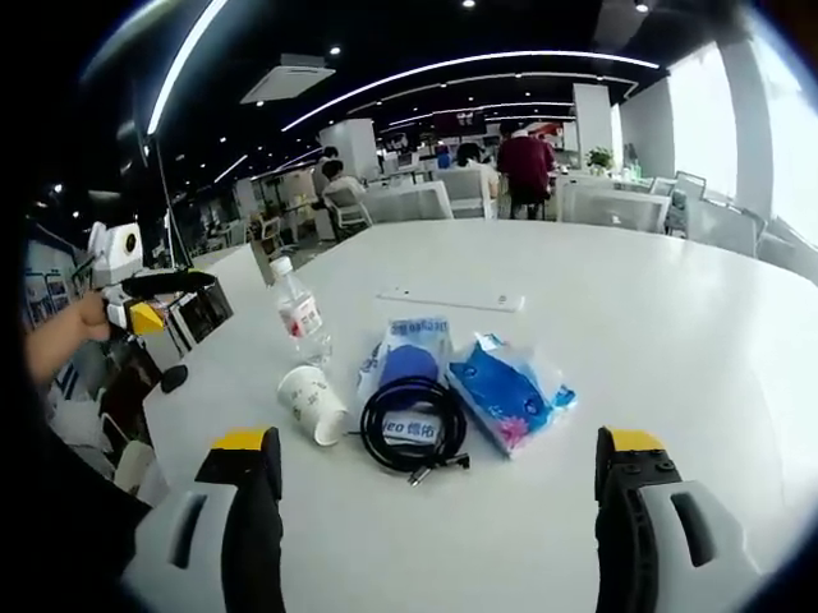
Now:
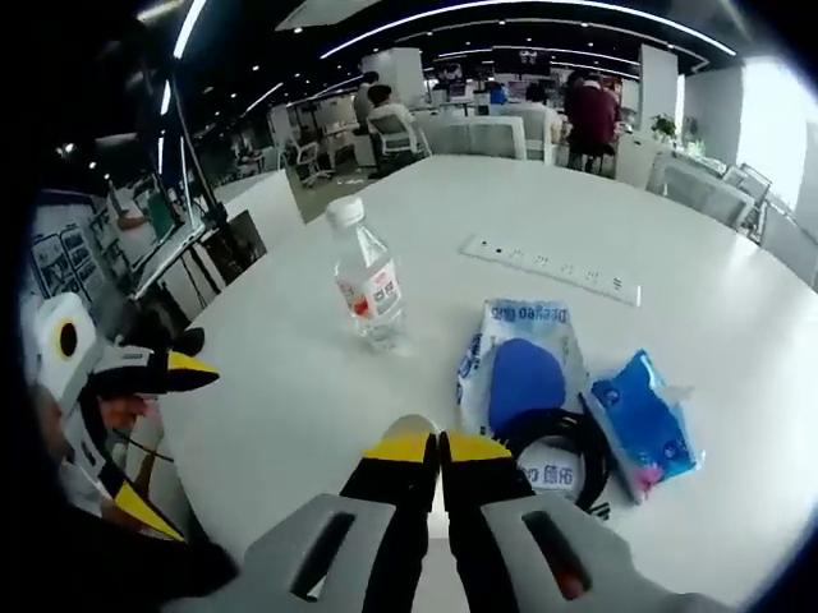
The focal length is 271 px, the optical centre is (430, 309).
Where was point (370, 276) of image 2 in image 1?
[297, 306]
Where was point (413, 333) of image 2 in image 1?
[336, 352]
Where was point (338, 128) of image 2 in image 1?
[299, 202]
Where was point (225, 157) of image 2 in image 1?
[195, 228]
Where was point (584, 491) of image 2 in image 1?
[454, 441]
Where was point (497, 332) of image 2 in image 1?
[393, 342]
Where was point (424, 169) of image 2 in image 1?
[365, 238]
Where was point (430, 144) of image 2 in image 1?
[371, 215]
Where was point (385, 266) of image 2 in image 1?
[307, 299]
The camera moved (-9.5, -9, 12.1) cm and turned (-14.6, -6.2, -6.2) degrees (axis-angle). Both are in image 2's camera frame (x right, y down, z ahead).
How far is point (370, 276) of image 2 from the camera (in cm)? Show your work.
In image 1: (297, 306)
Lens distortion: too large to triangulate
Depth by eye ≈ 25.7 cm
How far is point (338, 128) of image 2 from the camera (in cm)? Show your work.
In image 1: (299, 202)
Lens distortion: too large to triangulate
Depth by eye ≈ 420.3 cm
